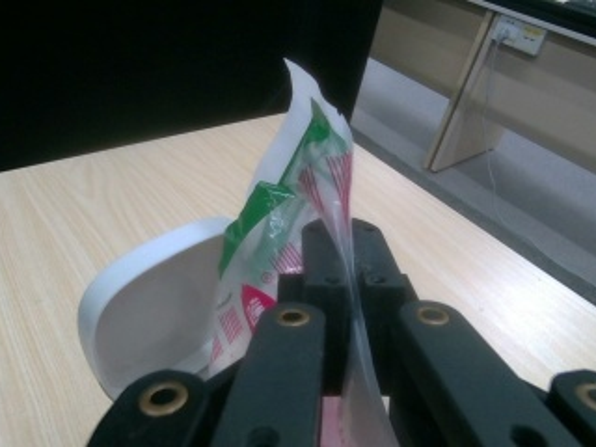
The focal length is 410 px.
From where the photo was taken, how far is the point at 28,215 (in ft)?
1.247

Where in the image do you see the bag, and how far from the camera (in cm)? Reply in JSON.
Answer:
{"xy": [300, 187], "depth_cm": 12.2}

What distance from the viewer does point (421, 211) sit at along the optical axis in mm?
494

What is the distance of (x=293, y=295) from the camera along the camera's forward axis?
86mm

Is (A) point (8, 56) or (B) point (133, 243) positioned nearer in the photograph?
(B) point (133, 243)

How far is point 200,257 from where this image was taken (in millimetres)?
149

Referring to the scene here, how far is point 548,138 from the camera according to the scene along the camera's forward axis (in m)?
1.469

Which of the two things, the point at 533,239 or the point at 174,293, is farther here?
the point at 533,239

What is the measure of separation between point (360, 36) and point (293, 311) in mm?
1324

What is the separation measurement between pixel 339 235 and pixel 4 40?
640mm

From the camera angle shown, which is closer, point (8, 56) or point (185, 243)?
point (185, 243)

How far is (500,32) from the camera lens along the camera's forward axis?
141.6 cm

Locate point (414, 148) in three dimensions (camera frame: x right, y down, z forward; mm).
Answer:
(580, -376, 2016)

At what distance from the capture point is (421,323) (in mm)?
68

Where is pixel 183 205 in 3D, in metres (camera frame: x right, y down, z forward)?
(-0.120, -0.019, 0.426)

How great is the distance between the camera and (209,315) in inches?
7.06

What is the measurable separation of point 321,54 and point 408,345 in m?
1.216

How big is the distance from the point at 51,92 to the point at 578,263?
1.792m
